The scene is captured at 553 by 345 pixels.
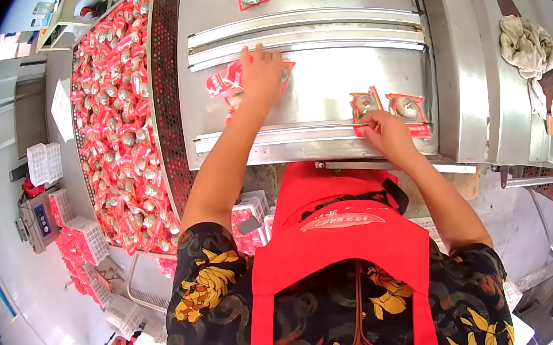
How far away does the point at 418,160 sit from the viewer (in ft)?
1.124

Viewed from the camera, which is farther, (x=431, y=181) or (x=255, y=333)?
(x=431, y=181)

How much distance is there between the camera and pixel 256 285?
23.2 cm

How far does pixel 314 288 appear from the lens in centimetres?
21.5

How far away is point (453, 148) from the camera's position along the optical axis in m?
0.416

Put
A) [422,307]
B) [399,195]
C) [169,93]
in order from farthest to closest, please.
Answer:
[169,93] > [399,195] > [422,307]

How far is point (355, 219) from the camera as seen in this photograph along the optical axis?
275mm

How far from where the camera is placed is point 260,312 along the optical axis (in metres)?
0.198

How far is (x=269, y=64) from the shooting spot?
42.2 centimetres

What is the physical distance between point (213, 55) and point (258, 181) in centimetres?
107.3

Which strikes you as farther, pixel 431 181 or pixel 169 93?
pixel 169 93

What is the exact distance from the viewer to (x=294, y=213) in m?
0.465

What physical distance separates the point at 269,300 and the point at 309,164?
1.594 ft

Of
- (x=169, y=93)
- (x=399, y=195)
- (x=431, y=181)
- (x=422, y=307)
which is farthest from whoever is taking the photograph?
(x=169, y=93)

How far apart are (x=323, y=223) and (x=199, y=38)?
22.79 inches

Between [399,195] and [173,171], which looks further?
[173,171]

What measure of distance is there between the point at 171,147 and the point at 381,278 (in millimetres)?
759

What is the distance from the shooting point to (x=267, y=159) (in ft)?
2.004

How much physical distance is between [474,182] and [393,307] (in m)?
1.999

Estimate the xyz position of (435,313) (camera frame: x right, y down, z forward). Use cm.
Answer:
(15.6, 14.4, 15.0)

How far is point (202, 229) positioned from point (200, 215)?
2.4cm

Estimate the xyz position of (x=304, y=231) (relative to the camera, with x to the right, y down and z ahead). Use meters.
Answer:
(0.036, 0.077, 0.286)

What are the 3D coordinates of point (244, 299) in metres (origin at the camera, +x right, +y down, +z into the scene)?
(-0.040, 0.139, 0.218)
